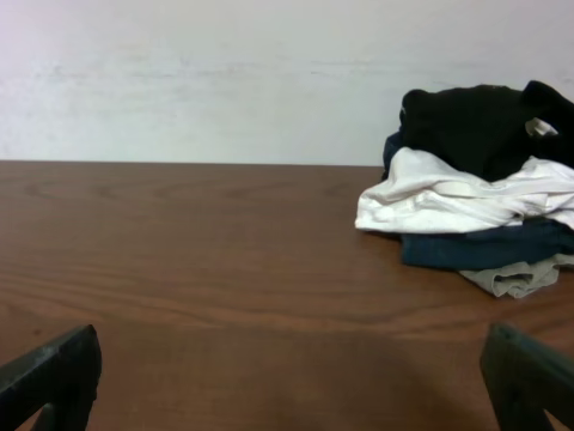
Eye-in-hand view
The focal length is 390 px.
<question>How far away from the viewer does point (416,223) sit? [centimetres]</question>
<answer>around 39.3cm</answer>
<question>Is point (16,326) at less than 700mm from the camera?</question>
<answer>yes</answer>
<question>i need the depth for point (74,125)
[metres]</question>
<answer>around 0.637m</answer>
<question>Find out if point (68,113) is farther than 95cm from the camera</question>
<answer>no</answer>
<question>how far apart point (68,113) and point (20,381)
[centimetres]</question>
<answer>around 66.7cm</answer>
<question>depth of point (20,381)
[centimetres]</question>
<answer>around 6.9cm</answer>
